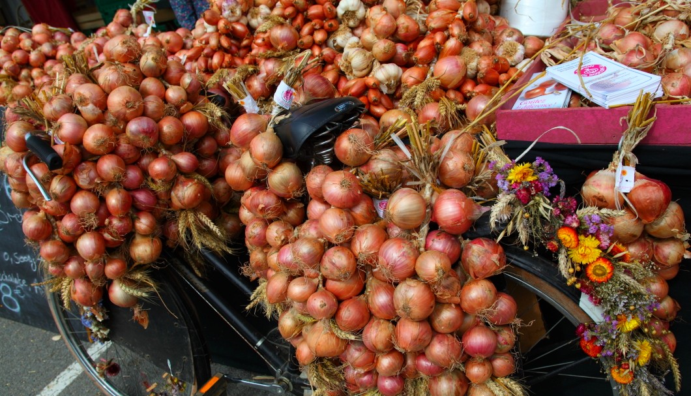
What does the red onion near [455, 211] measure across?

65 mm.

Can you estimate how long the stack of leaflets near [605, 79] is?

200 mm.

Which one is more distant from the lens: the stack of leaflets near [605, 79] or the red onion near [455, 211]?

The stack of leaflets.

